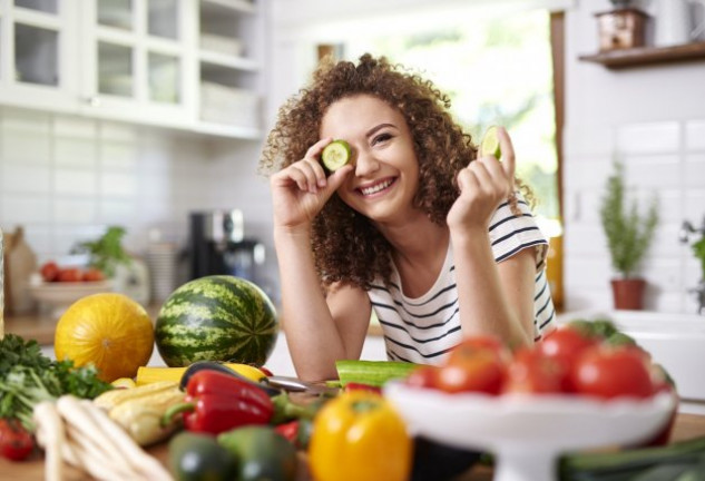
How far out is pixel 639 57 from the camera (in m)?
3.07

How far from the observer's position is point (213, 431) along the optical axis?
3.45ft

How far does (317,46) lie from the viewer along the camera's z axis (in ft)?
14.0

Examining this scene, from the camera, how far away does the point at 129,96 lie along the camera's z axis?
3465 millimetres

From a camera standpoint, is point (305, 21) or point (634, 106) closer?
point (634, 106)

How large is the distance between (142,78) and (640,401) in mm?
3171

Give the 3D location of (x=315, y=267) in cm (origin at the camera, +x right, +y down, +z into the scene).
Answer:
(-9, 7, 198)

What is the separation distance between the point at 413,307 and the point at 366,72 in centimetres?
56

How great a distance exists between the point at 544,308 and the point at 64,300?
6.32 feet

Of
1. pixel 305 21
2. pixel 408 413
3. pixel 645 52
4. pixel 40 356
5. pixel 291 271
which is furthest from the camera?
pixel 305 21

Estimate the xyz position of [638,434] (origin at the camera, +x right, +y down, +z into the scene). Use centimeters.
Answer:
(23, 16, 65)

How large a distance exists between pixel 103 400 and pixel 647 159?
2.63 m

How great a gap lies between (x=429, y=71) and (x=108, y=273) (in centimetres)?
177

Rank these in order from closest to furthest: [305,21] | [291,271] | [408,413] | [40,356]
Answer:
[408,413], [40,356], [291,271], [305,21]

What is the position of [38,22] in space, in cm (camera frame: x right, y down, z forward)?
(-121, -84, 309)

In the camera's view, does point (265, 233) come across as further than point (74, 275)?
Yes

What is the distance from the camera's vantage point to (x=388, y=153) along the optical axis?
1.77 metres

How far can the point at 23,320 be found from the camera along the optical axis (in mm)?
3068

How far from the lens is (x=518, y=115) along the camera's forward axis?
3688 millimetres

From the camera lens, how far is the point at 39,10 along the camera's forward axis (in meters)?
3.12

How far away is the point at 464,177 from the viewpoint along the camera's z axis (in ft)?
4.12

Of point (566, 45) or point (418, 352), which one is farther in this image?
point (566, 45)

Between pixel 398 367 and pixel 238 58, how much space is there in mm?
3016
